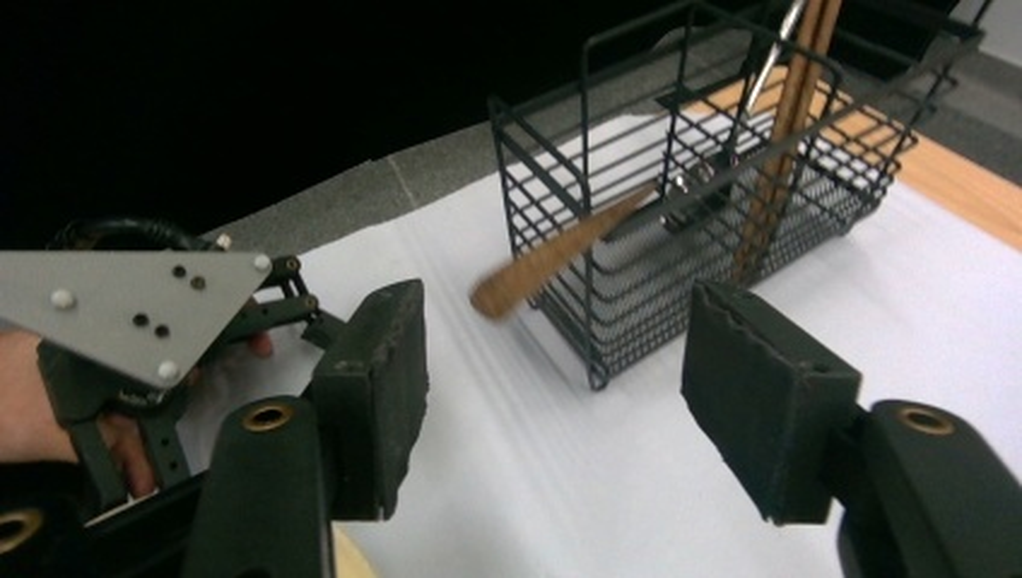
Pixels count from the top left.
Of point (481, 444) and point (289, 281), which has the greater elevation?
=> point (289, 281)
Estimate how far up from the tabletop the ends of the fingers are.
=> 0.161 meters
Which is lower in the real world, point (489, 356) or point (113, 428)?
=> point (489, 356)
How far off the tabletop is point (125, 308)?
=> 0.127 meters
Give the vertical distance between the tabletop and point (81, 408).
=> 0.087 meters
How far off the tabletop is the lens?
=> 0.254 meters
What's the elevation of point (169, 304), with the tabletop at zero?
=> 0.121 meters
